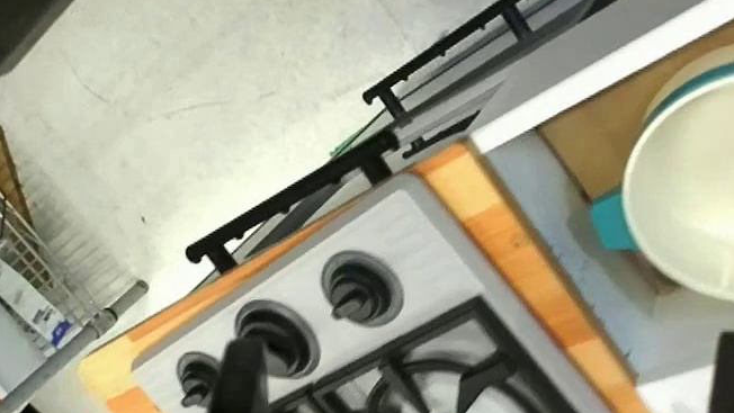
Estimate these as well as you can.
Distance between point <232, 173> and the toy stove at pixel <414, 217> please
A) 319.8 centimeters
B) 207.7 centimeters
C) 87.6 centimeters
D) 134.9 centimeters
C)
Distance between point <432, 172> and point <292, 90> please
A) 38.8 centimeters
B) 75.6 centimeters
B)
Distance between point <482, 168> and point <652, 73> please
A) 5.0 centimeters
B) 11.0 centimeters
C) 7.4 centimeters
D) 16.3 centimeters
B)
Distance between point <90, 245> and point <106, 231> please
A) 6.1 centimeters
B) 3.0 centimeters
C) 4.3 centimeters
A)
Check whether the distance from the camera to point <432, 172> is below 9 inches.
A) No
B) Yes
A)
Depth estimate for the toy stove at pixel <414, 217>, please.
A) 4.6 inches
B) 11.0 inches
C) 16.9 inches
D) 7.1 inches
C)
